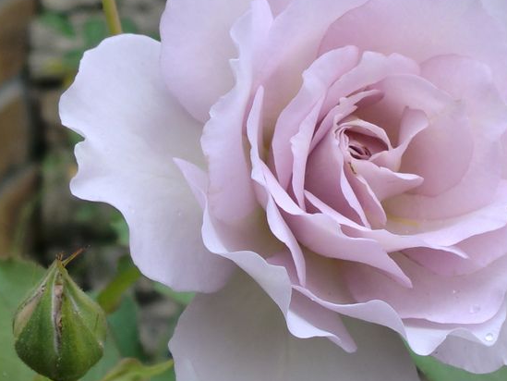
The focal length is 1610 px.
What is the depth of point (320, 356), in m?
0.267
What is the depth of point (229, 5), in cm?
27.3
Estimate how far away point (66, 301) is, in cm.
26.8
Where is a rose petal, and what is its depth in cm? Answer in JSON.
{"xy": [141, 159], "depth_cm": 26.6}
